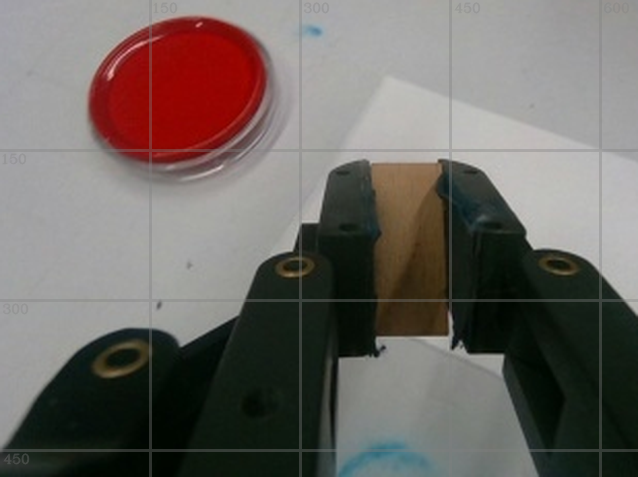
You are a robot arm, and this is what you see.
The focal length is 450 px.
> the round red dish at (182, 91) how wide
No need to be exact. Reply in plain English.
8 cm wide.
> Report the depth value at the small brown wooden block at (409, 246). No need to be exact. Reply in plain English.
10 cm, roughly.
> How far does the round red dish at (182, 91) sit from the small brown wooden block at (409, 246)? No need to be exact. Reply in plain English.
That's roughly 14 cm.
